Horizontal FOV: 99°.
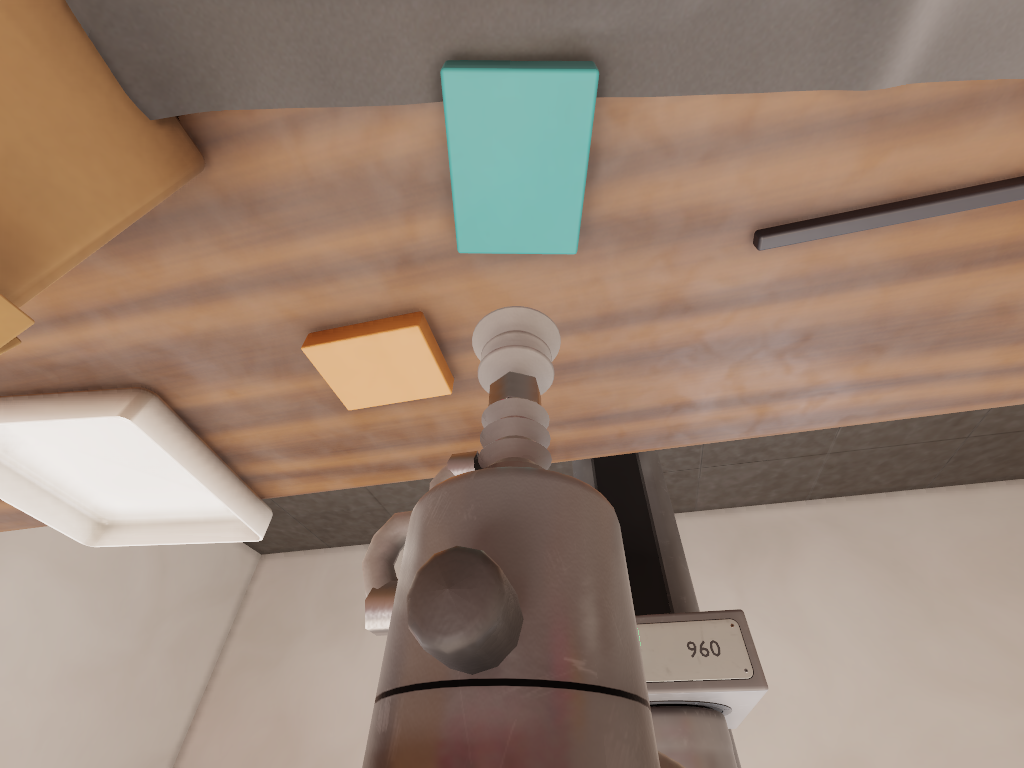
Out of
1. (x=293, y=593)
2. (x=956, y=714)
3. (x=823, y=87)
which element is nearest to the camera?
(x=823, y=87)

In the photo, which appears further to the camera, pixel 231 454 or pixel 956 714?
pixel 956 714

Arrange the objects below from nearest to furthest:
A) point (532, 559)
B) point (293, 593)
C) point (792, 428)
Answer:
1. point (532, 559)
2. point (792, 428)
3. point (293, 593)

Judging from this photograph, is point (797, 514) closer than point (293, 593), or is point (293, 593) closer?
point (797, 514)

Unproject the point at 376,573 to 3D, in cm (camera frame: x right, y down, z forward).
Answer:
(-2.5, 3.5, 8.2)

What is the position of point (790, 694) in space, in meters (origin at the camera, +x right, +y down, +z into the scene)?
(0.922, 1.028, 1.458)

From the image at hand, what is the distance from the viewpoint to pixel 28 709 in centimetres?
136.3

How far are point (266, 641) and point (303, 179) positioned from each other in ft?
7.88

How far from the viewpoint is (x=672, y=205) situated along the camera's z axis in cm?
25.3

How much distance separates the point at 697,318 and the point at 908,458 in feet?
6.32

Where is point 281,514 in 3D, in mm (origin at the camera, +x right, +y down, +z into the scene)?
(-1058, 599, 2021)

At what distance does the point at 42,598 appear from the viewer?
1.44 m

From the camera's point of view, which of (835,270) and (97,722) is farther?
(97,722)

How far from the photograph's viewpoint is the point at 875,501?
1804mm

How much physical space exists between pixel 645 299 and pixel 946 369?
0.25 metres

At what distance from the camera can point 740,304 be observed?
30.1 cm

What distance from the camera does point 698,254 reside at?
0.28 m

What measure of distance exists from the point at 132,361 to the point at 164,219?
5.82 inches

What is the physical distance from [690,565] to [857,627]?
555 millimetres

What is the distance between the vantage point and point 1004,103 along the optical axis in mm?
215

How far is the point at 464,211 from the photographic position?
23.8 centimetres

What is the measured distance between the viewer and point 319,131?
0.23 m

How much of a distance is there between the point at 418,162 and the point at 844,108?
216 mm
